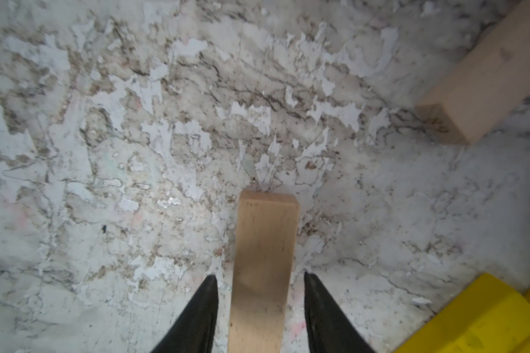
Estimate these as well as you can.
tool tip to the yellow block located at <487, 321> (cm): 12.5
